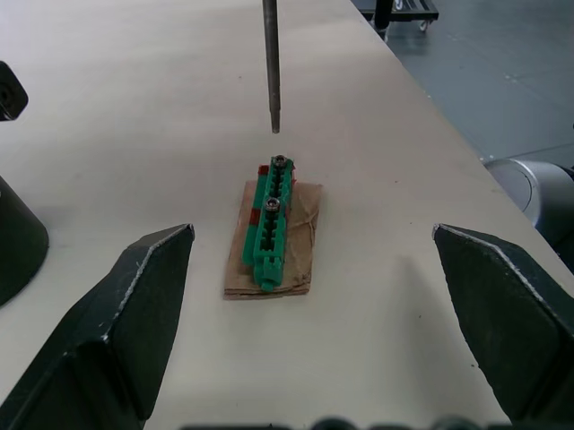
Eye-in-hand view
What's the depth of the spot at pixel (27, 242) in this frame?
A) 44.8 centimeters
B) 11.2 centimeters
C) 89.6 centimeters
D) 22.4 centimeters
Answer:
B)
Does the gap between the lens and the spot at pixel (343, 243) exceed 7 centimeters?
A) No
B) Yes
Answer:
B)
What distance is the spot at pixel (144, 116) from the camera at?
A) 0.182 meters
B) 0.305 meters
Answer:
A)
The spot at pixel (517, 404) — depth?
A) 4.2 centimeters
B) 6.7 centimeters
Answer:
B)
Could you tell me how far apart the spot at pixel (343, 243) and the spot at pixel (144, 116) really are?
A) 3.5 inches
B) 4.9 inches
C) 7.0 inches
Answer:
B)
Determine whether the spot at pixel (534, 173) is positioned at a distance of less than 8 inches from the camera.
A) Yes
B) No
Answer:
B)
